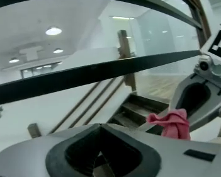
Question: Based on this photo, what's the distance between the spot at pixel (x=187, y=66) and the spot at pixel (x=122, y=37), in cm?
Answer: about 229.4 cm

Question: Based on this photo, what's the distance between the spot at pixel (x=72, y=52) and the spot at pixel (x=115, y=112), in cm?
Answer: about 661.3 cm

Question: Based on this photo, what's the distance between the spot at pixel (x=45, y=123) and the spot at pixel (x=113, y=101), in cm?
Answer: about 134.2 cm

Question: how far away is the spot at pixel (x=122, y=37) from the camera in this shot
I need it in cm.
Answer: about 183.5 cm

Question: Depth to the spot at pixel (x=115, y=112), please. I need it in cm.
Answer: about 194.6 cm

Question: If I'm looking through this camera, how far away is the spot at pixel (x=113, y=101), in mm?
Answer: about 1934 mm

